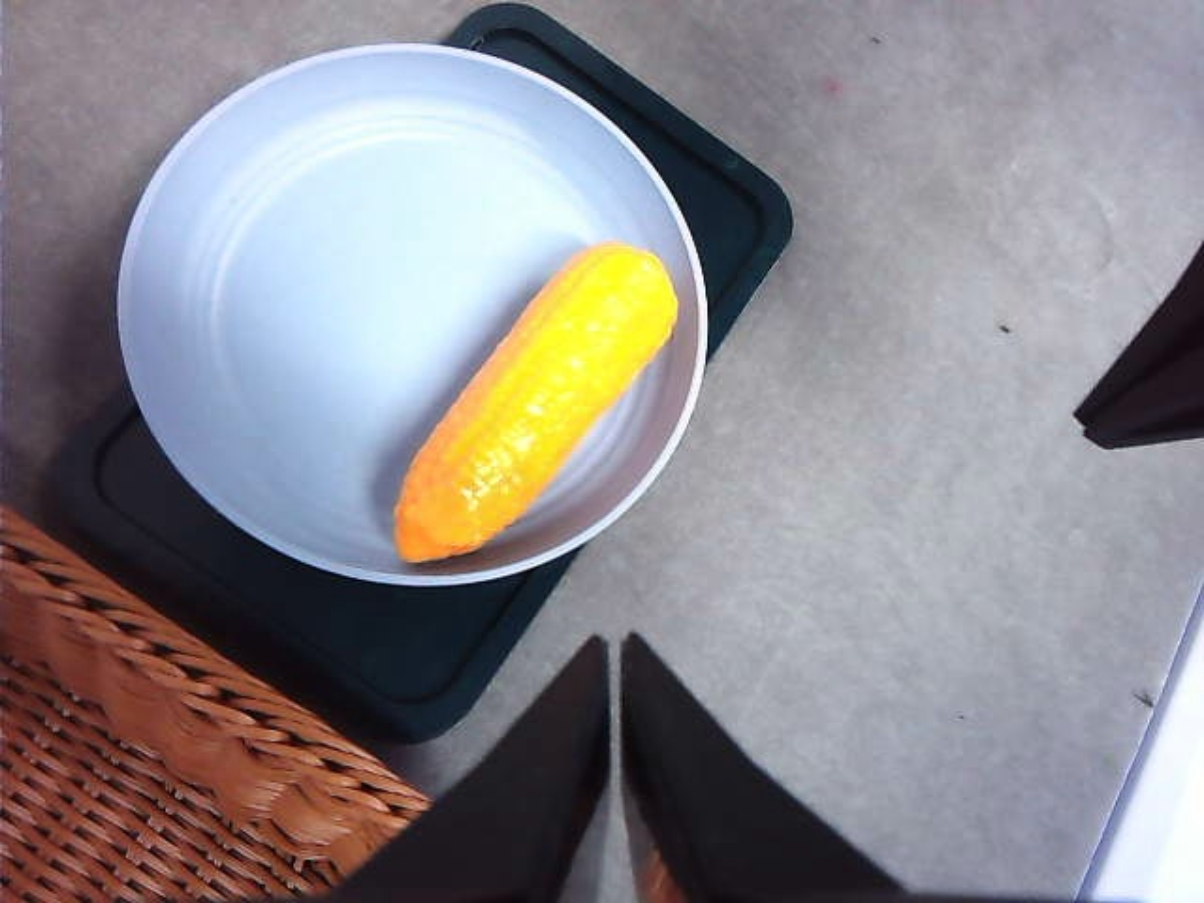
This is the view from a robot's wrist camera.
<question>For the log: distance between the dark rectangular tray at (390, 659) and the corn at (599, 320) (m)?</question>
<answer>0.14 m</answer>
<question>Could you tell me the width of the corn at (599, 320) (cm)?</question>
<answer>4 cm</answer>
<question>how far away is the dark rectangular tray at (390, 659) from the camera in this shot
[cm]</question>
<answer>30 cm</answer>
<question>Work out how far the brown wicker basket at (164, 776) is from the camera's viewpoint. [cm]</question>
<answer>27 cm</answer>
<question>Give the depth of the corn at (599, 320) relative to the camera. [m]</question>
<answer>0.30 m</answer>
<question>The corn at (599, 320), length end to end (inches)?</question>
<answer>5 in</answer>
